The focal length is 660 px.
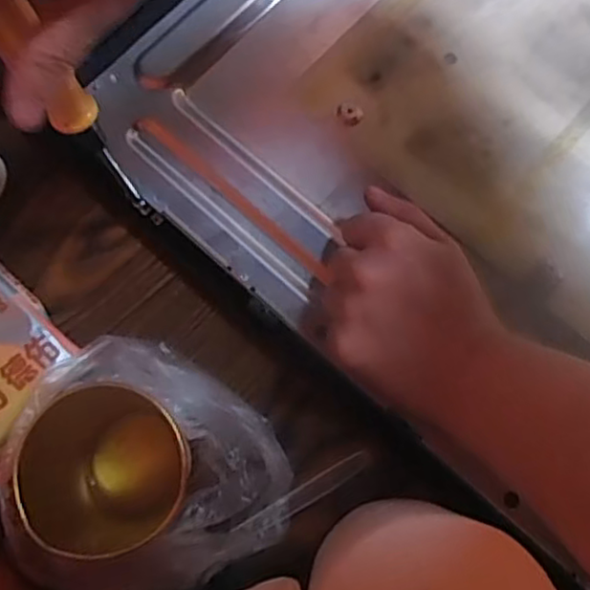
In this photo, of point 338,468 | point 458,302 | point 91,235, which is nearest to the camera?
point 458,302

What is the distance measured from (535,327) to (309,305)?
0.386 feet

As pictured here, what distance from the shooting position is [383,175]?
36.1 cm

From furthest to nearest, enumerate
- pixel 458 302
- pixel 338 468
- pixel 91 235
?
pixel 91 235 → pixel 338 468 → pixel 458 302

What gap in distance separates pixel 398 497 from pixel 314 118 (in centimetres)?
20.7

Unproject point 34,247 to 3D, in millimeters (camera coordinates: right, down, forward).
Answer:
(-146, -27, 374)

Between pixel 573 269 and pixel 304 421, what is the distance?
0.163 meters

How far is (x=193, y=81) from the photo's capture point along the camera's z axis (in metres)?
0.367

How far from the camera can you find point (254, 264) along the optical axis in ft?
1.143

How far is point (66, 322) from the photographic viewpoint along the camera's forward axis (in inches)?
14.29

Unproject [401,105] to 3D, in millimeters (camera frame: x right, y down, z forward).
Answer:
(60, -108, 367)

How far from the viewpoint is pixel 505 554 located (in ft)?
0.777

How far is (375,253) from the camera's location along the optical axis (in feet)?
0.992

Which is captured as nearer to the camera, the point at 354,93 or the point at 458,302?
the point at 458,302

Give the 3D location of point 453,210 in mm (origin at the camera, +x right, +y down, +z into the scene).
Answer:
(87, -46, 356)

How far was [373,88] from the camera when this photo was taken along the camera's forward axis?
0.371 meters

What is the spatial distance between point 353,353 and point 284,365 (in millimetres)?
64

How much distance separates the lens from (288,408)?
350 millimetres

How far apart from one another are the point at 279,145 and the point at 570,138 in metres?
0.164

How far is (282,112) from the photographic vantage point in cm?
36.8

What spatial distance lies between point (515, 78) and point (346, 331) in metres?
0.187

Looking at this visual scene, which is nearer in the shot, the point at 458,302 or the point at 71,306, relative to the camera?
the point at 458,302

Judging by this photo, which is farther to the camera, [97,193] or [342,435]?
[97,193]
